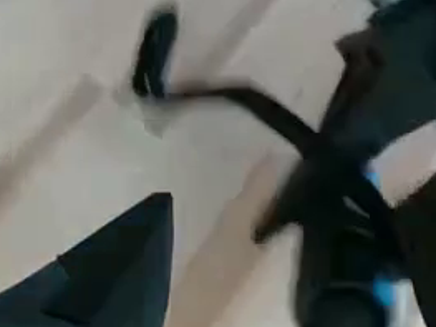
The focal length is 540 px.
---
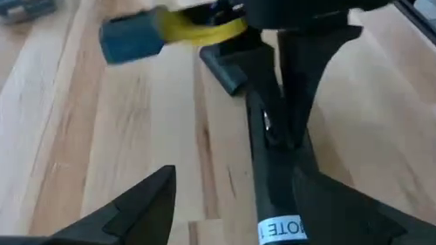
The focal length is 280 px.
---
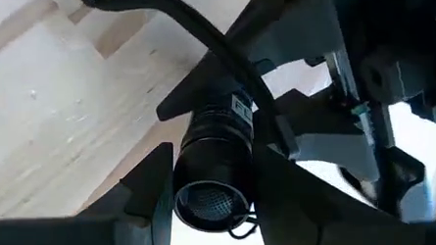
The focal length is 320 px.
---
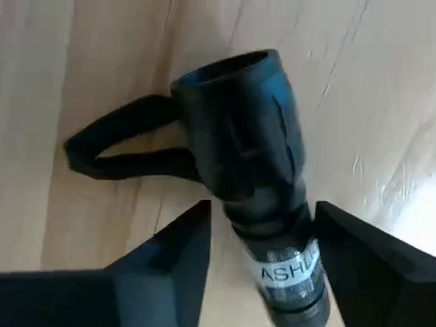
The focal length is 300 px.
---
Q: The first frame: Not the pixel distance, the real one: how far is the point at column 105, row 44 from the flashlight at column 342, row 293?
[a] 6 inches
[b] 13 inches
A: [a] 6 inches
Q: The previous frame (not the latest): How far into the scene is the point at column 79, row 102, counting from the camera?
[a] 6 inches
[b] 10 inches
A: [a] 6 inches
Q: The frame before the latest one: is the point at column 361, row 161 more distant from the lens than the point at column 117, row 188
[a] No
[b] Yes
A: [b] Yes
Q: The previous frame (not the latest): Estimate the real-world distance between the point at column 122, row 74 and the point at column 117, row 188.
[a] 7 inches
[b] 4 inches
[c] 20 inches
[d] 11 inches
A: [b] 4 inches
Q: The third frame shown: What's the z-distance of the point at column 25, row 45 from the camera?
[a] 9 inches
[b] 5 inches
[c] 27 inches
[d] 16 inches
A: [b] 5 inches
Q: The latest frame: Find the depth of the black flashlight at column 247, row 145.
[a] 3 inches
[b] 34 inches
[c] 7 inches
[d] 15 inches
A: [a] 3 inches
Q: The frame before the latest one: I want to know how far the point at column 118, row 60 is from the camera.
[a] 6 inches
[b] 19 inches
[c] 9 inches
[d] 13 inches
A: [a] 6 inches
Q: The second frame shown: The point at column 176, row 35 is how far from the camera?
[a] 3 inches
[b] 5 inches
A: [b] 5 inches
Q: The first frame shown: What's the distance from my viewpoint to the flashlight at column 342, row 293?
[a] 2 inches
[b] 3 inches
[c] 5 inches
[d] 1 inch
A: [c] 5 inches
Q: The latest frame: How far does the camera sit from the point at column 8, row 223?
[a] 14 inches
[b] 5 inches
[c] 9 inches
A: [b] 5 inches
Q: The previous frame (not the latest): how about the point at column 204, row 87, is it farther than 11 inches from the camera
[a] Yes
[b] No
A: [b] No
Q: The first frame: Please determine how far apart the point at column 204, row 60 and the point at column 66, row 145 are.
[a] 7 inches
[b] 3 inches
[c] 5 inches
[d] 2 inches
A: [b] 3 inches
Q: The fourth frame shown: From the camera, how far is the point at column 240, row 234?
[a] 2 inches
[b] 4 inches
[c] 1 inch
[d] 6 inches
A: [b] 4 inches
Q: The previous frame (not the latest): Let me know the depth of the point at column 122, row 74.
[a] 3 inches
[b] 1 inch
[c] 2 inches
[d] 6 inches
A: [d] 6 inches
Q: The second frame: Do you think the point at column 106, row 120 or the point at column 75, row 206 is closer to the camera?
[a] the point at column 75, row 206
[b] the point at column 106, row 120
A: [a] the point at column 75, row 206
